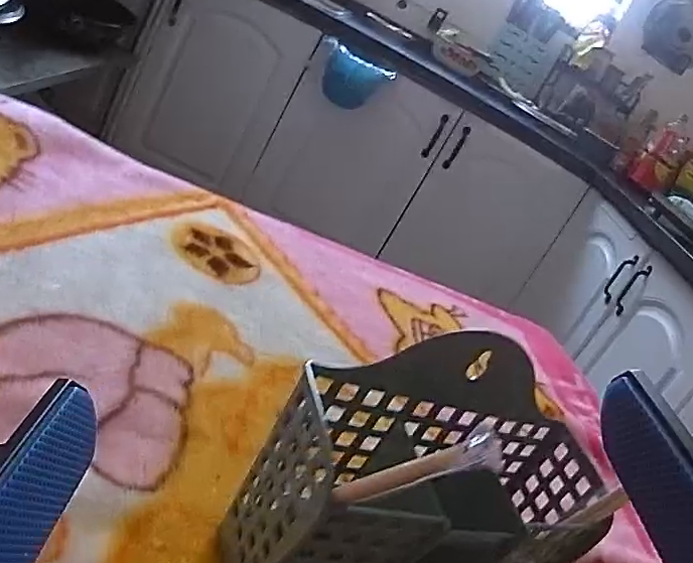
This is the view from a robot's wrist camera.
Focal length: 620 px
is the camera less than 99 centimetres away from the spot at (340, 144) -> No
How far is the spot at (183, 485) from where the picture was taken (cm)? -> 33 centimetres
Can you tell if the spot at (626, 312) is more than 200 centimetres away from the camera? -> No
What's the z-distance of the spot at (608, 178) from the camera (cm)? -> 149 centimetres
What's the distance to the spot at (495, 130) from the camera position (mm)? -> 1549 millimetres
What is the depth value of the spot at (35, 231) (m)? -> 0.45 metres
